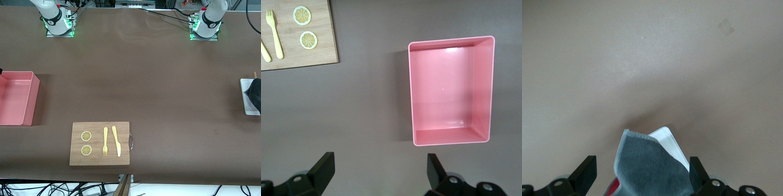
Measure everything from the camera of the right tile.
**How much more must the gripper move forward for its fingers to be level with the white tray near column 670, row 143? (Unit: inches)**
I'd say 6.1 inches.

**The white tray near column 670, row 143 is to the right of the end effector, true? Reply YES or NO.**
YES

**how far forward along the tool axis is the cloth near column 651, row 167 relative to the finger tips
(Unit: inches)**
Approx. 1.4 inches.

